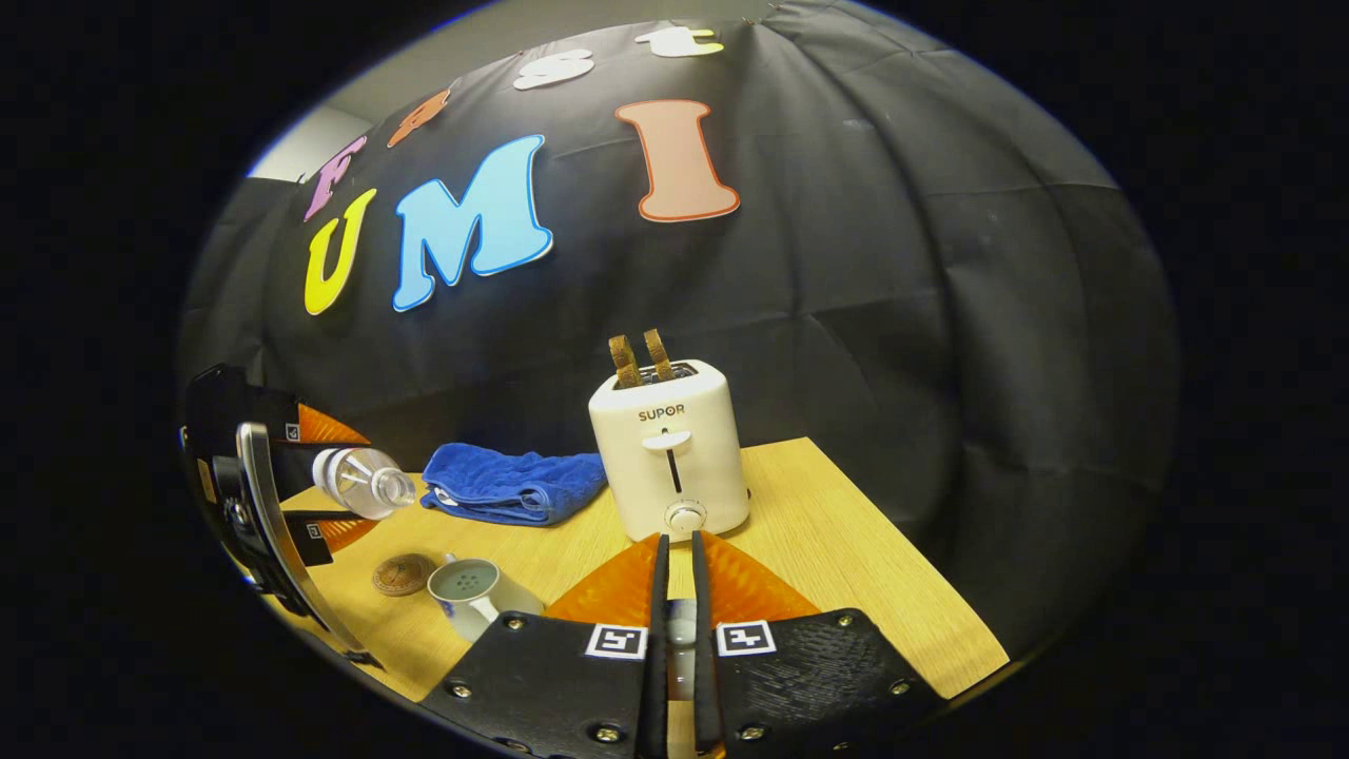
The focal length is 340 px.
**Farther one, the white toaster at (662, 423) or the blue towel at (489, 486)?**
the blue towel

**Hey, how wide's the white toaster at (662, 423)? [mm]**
approx. 114 mm

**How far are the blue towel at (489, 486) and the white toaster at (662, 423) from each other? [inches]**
approx. 12.9 in

